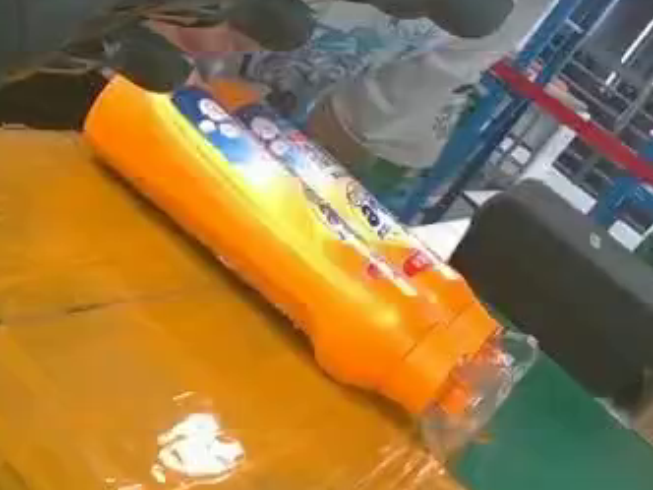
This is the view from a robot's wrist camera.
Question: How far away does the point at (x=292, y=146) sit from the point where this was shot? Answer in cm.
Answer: About 58.8 cm.

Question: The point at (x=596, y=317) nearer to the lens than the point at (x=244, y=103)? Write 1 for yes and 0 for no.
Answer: 0

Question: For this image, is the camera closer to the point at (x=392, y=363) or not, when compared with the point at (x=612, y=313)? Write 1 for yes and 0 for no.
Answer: 1

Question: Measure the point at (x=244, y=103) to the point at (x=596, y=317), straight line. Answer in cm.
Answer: About 42.2 cm.

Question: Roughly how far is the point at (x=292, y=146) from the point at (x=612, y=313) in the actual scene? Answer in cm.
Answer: About 39.8 cm.

